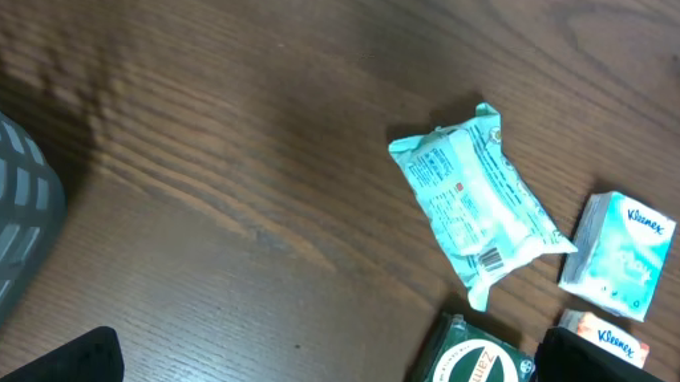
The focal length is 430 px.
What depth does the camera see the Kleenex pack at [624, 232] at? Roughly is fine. Around 29 centimetres
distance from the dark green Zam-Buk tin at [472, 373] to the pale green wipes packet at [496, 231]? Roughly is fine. Around 9 centimetres
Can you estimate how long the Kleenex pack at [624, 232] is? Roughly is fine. Around 8 centimetres
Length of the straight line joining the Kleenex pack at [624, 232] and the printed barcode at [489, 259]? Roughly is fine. Around 10 centimetres
